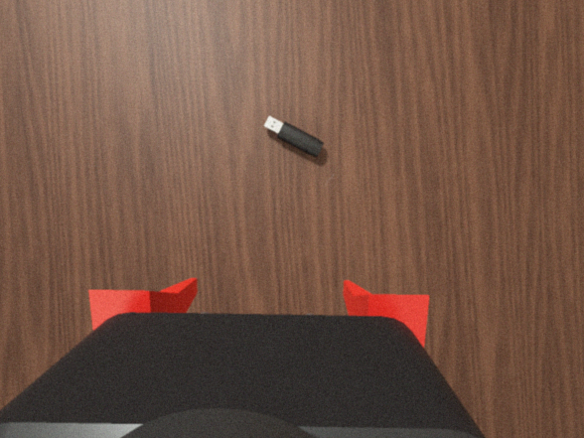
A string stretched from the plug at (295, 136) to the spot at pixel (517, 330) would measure 23.0 centimetres.
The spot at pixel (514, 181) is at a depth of 24.0 centimetres.
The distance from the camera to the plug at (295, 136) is 22.4 centimetres.
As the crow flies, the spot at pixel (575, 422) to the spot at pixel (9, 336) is 44.3 centimetres.
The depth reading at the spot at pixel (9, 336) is 23.3 centimetres.
